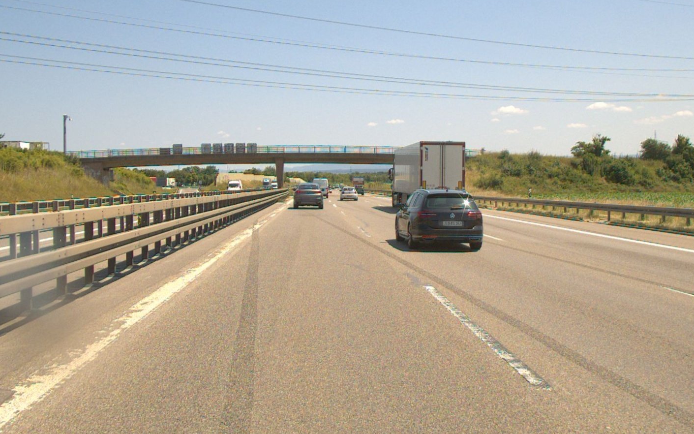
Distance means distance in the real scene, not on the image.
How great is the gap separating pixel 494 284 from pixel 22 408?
834 cm

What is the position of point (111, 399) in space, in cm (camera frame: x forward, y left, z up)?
(559, 165, -122)

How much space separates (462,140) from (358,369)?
3863 cm

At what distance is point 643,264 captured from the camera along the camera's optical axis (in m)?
15.9

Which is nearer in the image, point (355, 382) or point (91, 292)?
point (355, 382)

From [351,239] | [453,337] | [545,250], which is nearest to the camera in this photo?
[453,337]

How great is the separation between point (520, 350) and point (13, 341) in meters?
4.84

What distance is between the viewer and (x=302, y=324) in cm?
878

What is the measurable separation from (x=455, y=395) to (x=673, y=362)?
7.81 ft

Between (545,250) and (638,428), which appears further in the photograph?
(545,250)

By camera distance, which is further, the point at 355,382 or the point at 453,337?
the point at 453,337

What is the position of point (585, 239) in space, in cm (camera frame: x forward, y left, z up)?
(2305, -684, -63)

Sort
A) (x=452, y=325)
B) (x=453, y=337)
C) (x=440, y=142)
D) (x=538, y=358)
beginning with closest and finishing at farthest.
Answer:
(x=538, y=358)
(x=453, y=337)
(x=452, y=325)
(x=440, y=142)

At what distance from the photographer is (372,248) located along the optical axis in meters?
19.2

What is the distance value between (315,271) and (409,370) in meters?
7.51

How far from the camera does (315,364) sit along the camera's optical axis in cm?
681

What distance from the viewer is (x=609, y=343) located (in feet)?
26.0

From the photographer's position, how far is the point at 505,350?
24.8 ft

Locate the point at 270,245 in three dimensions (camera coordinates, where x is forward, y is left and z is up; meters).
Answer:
(19.71, 1.91, -0.67)

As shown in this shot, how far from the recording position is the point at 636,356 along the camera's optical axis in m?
7.34

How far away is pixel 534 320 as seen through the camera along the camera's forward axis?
365 inches

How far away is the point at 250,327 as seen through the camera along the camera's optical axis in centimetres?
864

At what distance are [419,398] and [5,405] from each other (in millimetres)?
2894
